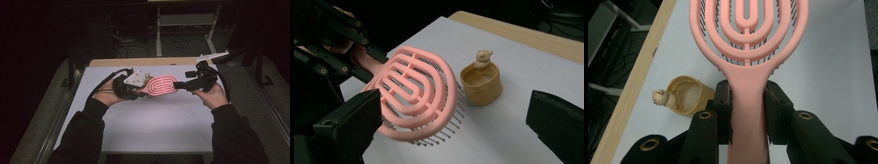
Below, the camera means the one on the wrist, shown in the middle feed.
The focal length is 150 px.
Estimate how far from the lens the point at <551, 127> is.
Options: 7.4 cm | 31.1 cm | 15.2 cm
7.4 cm

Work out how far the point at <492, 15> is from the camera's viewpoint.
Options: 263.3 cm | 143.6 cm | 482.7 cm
143.6 cm

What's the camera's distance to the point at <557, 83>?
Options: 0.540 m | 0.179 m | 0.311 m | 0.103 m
0.311 m

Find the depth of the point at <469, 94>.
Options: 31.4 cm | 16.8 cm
31.4 cm

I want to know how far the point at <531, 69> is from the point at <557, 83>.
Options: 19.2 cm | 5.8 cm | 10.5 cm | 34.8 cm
5.8 cm

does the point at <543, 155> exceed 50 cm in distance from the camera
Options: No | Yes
No

